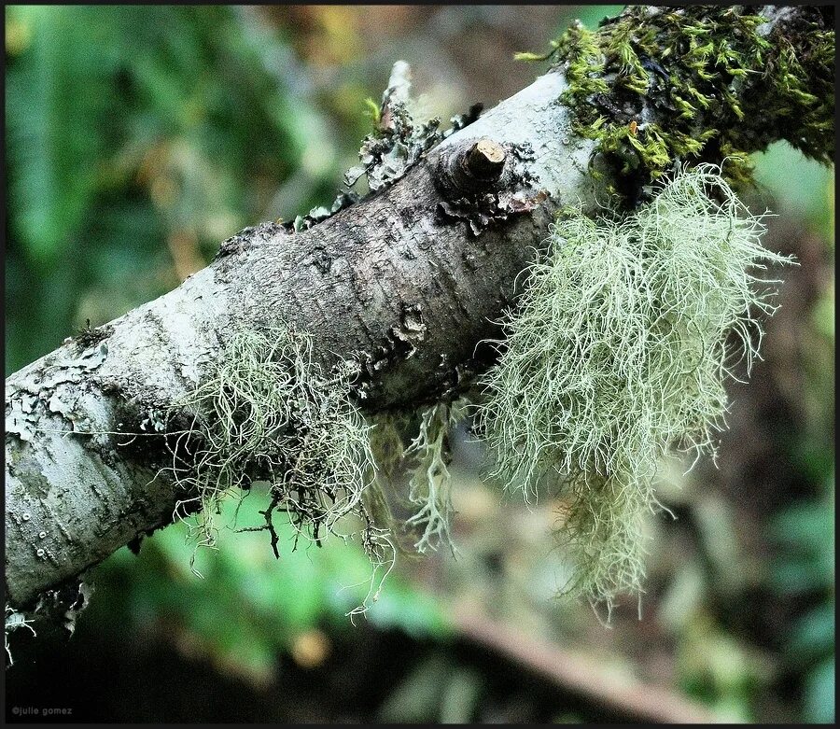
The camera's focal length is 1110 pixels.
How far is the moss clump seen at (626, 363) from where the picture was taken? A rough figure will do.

approximately 26 centimetres

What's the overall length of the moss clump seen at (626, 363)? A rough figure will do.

approximately 10 centimetres

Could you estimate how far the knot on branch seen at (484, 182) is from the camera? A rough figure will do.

approximately 25 centimetres

